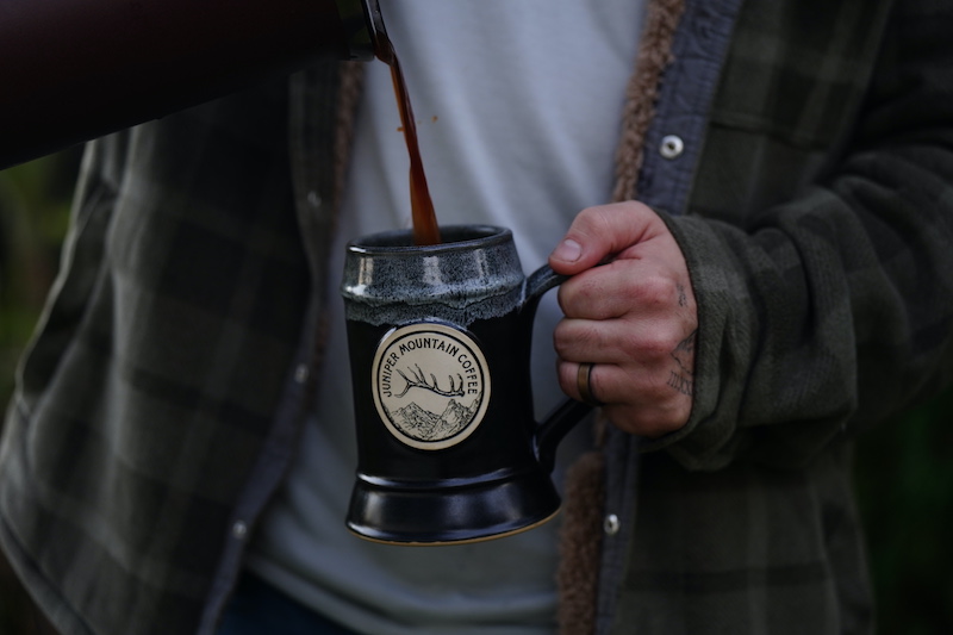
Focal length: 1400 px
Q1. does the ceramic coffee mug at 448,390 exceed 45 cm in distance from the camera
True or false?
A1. True

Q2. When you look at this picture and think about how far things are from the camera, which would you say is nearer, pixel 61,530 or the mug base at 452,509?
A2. mug base at 452,509

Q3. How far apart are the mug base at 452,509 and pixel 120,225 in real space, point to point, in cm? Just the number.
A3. 30.0

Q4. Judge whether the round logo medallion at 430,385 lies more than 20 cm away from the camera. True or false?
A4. True

